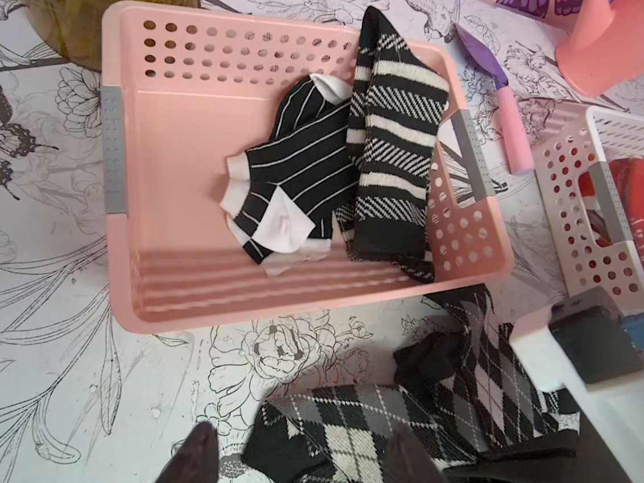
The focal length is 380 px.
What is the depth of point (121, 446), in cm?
25.3
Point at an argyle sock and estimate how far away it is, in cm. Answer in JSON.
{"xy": [400, 94], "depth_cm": 33.4}
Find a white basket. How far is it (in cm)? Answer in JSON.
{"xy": [590, 133], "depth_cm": 40.5}
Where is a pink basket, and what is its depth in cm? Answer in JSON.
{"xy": [199, 72], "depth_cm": 32.4}
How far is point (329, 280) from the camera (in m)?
0.335
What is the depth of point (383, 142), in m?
0.325
